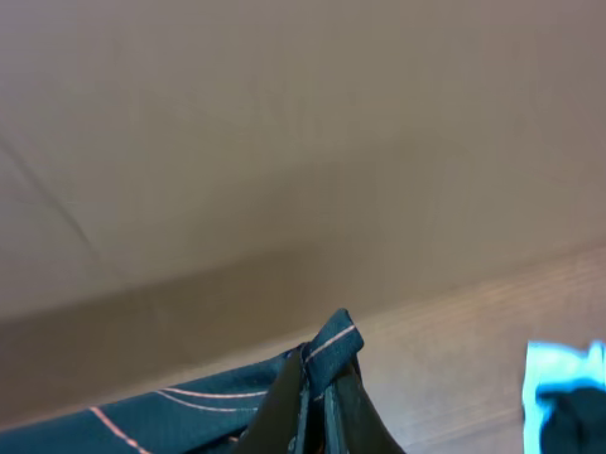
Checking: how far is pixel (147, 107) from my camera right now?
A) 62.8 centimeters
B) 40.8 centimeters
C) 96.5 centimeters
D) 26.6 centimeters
D)
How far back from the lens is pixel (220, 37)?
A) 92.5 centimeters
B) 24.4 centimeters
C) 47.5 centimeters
B)
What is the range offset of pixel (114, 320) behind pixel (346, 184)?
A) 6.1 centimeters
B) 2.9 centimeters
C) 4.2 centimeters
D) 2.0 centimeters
A)
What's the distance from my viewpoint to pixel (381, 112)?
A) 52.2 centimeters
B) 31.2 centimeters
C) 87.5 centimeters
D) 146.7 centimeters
B)
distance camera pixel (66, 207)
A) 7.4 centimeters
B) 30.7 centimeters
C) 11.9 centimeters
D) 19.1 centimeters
B)
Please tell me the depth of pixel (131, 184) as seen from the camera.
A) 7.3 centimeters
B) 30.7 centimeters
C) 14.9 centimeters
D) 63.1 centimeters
B)
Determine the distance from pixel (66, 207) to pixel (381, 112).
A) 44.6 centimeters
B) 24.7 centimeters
B)
